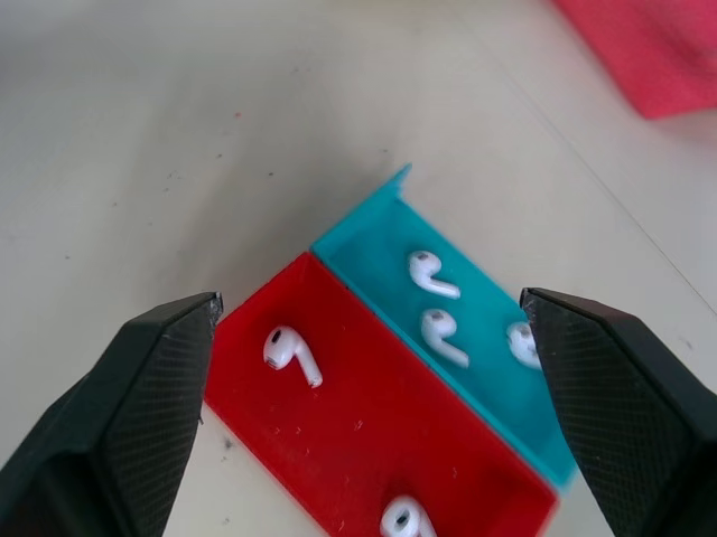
**quick q: the surface at x=299, y=383 under 400 millimeters from the cam? Return a boolean.**
True

**Work out how far the surface at x=413, y=213 is from the camera's viewpoint. Answer in millimeters. Reply in plain English.**
The depth of the surface at x=413, y=213 is 261 millimeters.

**Let me check the distance from the surface at x=169, y=236 to the surface at x=626, y=445. Answer in millimeters. Reply in plain English.**
Going straight from the surface at x=169, y=236 to the surface at x=626, y=445 covers 219 millimeters.

**What is the distance between the camera and the surface at x=608, y=344? Answer in millimeters. Reply in plain English.**
The camera is separated from the surface at x=608, y=344 by 71 millimeters.

**So how far is the surface at x=299, y=383 from the surface at x=608, y=344? Answer in millimeters. Reply in plain English.**
The estimated distance from the surface at x=608, y=344 to the surface at x=299, y=383 is 160 millimeters.

**Depth check: which is nearer the camera, the surface at x=325, y=370 or the surface at x=648, y=227? Reply in plain English.**
When the surface at x=325, y=370 and the surface at x=648, y=227 are compared by distance to the camera, the closer is the surface at x=325, y=370.

